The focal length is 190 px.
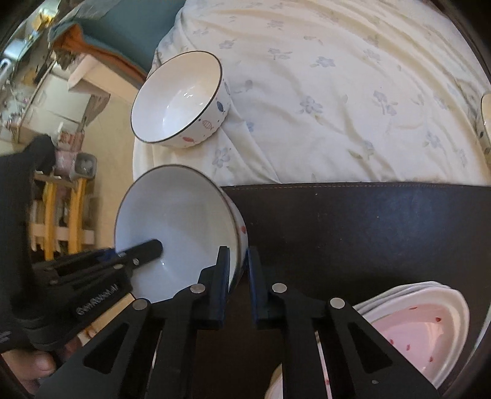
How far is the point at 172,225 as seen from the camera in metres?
0.160

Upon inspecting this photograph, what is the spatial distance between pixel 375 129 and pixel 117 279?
9.35 inches

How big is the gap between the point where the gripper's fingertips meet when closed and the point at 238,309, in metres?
0.064

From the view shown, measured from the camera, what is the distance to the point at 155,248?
0.151m

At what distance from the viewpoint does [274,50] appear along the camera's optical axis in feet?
0.580

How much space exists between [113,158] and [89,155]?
352 millimetres

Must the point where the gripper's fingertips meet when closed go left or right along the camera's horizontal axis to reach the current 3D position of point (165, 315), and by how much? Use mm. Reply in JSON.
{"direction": "left", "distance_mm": 31}

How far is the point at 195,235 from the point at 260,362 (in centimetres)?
14.3

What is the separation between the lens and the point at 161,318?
62 millimetres

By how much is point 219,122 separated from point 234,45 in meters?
0.147

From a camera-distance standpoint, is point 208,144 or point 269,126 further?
point 208,144

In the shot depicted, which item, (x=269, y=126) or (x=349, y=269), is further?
(x=269, y=126)

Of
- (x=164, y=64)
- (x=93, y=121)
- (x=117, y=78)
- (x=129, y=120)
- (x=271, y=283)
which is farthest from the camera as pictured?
(x=93, y=121)

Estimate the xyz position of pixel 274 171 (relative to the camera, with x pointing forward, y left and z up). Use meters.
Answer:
(0.161, -0.031, 0.028)

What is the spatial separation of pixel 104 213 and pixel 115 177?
25.2 centimetres

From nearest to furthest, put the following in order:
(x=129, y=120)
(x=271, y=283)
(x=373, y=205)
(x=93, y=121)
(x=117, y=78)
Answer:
(x=271, y=283) → (x=373, y=205) → (x=117, y=78) → (x=129, y=120) → (x=93, y=121)

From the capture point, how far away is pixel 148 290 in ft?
0.430

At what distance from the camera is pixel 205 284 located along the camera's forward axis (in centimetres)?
8.4

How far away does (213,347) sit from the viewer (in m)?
0.156

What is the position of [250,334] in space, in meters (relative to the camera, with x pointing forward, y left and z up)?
(0.146, -0.012, -0.121)

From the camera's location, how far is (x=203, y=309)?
7.0cm

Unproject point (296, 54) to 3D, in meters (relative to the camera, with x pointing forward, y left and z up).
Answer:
(0.167, -0.070, 0.181)

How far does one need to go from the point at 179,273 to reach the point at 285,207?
0.355 feet

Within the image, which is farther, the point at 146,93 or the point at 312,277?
the point at 146,93

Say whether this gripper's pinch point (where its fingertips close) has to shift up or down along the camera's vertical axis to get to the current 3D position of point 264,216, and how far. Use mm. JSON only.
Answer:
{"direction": "up", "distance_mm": 26}

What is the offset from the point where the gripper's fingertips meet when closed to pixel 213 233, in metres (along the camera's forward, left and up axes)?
(0.018, 0.021, 0.014)

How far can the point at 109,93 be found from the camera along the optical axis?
1.755 ft
